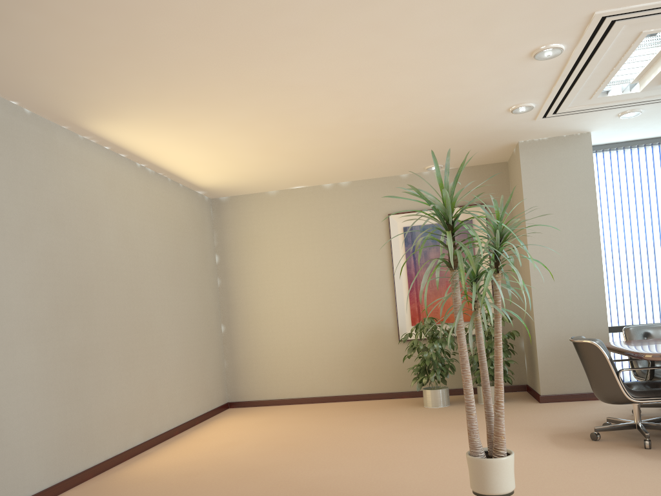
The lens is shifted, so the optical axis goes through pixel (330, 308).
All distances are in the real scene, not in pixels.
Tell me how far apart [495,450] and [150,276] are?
4.45 meters

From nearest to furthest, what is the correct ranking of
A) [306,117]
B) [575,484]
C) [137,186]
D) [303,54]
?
[575,484]
[303,54]
[306,117]
[137,186]

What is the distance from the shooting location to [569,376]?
6525 millimetres

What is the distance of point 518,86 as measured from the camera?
4.88 metres

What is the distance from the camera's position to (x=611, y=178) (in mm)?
7157

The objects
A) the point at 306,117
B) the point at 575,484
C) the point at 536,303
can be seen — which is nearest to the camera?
the point at 575,484

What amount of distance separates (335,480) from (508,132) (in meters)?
4.21

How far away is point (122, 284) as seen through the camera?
18.6 feet

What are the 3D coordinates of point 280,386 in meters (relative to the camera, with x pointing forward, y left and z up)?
(8.08, 0.71, -1.11)

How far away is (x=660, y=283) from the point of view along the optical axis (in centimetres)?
705

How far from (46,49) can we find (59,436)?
9.33 feet

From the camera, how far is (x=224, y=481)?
14.6 feet

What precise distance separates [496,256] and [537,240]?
3901 mm

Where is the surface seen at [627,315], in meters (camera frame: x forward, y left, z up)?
(7.12, -3.72, -0.09)

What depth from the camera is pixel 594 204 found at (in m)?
6.47

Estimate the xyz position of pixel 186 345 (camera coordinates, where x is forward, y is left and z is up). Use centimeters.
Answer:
(702, 177, -45)

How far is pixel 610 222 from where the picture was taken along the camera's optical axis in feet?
23.4

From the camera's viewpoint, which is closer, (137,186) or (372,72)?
(372,72)

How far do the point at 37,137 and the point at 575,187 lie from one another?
5.51 meters

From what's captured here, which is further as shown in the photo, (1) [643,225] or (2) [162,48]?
(1) [643,225]

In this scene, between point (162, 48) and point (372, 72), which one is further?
point (372, 72)

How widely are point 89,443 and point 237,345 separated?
11.2ft

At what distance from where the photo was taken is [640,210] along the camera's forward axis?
7.09 meters
